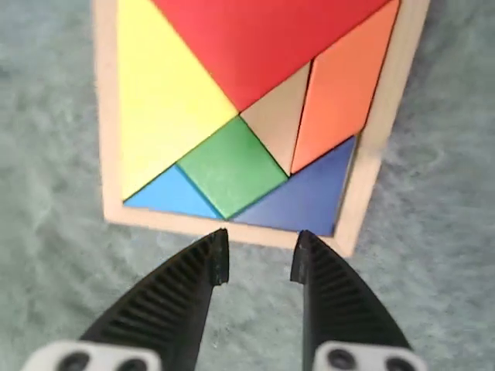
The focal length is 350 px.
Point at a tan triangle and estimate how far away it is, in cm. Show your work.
Pixel: (279, 120)
Edges: (248, 107), (300, 117)
Apparent size = sqrt((300 - 248)**2 + (117 - 107)**2) = 53 px
Actual size ~ 2.3 cm
Depth = focal length * actual size / apparent size = 350 * 2.3 / 53 = 15.2 cm
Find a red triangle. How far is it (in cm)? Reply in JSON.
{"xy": [263, 47], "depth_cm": 14.0}
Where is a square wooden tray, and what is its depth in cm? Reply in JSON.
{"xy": [378, 154], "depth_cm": 15.4}
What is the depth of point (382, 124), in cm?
14.9
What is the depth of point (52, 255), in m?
0.199
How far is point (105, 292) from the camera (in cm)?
20.6
